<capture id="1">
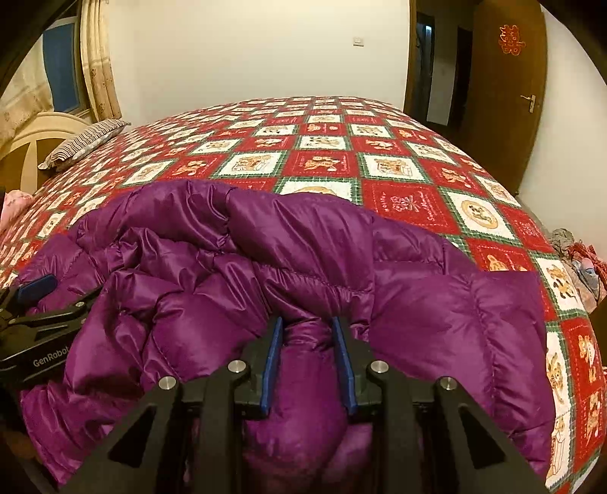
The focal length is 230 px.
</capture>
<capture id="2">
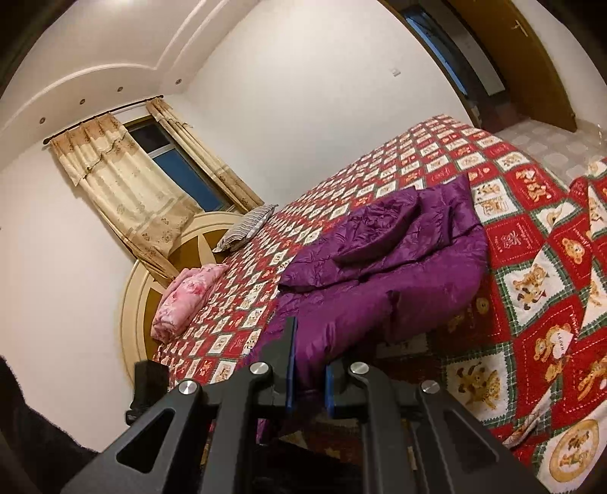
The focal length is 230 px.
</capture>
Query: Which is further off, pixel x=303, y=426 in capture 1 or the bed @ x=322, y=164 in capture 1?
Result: bed @ x=322, y=164 in capture 1
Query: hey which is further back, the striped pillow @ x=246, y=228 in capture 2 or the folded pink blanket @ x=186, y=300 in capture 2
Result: striped pillow
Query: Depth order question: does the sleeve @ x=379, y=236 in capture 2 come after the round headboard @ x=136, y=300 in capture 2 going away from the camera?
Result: No.
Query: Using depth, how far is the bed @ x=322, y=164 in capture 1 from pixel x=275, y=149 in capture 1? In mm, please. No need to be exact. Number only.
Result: 93
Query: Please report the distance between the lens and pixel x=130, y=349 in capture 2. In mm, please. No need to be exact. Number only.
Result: 1115
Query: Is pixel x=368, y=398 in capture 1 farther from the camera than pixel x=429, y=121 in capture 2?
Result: No.
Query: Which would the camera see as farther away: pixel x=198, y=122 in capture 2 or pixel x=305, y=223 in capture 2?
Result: pixel x=198, y=122 in capture 2
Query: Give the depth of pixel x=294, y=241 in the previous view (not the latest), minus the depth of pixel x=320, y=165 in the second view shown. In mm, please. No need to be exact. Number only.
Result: -2283
